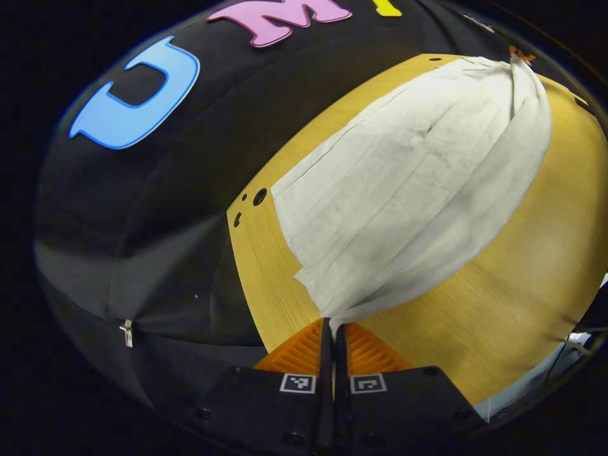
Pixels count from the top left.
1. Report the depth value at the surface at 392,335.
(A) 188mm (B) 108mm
A
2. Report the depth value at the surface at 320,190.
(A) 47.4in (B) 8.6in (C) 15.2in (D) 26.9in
C
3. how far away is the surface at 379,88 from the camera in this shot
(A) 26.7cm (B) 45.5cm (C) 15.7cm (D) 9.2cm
B
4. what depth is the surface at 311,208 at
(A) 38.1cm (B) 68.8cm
A
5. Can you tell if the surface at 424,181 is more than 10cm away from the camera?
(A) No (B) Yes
B
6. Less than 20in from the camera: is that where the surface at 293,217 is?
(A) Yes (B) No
A
